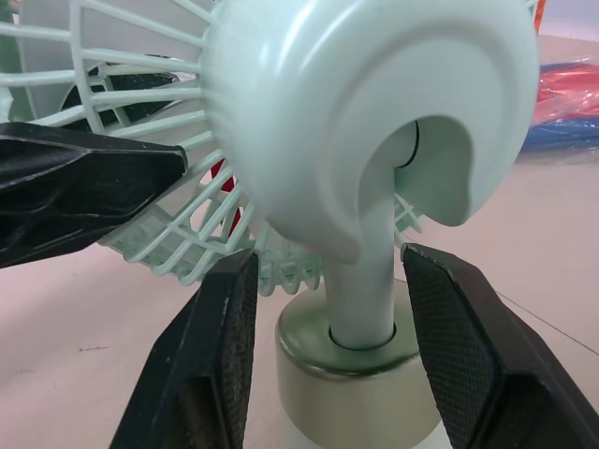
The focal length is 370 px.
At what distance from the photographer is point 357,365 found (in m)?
0.101

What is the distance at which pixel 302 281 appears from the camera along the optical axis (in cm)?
11.6

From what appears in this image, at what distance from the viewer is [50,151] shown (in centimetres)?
6.6

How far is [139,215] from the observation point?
3.17 inches

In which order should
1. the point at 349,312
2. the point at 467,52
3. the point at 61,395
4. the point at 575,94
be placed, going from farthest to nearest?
the point at 575,94 → the point at 61,395 → the point at 349,312 → the point at 467,52

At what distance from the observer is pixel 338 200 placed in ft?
0.207

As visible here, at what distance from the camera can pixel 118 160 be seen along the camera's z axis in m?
0.070

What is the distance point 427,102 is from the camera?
0.060 m

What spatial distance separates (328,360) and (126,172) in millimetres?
72

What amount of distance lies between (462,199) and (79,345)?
30.1 cm

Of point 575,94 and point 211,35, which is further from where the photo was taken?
point 575,94

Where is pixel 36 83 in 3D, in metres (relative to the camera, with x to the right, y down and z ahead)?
(-0.053, -0.029, 0.074)

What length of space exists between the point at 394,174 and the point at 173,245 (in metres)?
0.056

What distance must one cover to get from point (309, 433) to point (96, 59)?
0.379 feet

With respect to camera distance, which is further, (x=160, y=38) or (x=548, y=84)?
(x=548, y=84)

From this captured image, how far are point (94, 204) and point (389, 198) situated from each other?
62 millimetres

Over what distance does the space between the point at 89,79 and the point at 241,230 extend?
0.048 metres

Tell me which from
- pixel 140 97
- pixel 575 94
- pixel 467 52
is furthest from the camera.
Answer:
pixel 575 94

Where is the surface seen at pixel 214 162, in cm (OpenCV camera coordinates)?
(-2.0, -1.5, 8.7)

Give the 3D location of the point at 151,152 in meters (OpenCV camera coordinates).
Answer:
(-0.030, -0.014, 0.073)

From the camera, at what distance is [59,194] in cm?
6.8

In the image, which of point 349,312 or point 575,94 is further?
point 575,94

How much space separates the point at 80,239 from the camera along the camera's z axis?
0.075 metres
